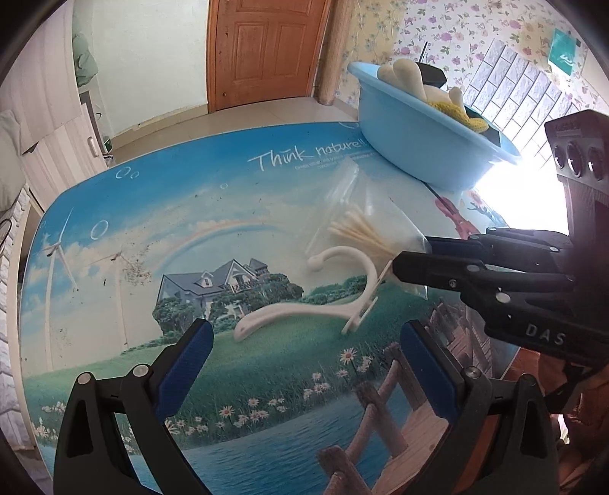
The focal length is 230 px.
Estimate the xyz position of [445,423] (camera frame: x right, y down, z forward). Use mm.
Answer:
(91, 110, 102)

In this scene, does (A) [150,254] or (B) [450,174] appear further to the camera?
(B) [450,174]

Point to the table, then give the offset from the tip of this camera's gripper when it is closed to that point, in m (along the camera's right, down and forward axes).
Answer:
[152,213], offset (-0.125, -0.068, 0.029)

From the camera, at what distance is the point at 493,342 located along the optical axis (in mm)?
139

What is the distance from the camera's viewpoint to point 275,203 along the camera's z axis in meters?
0.18

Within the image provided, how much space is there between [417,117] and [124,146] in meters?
1.59

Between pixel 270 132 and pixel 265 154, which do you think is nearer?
pixel 265 154

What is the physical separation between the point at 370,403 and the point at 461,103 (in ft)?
0.76

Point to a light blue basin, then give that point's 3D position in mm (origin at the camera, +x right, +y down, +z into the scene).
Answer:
(426, 145), at (118, -107, 188)

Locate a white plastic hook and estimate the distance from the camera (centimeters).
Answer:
(322, 310), 13.8 centimeters

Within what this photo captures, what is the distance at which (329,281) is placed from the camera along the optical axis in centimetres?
15.0

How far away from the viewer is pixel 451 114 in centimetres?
13.9

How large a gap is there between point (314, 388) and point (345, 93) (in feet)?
6.33

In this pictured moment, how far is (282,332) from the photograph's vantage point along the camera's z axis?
127mm

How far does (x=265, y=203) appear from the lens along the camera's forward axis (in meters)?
0.18

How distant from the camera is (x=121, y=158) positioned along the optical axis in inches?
37.36

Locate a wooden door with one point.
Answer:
(267,50)

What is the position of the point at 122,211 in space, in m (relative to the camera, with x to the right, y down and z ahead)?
(-0.161, -0.038, 0.156)

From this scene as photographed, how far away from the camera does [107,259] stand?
13.0cm

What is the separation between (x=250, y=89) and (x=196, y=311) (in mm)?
1731
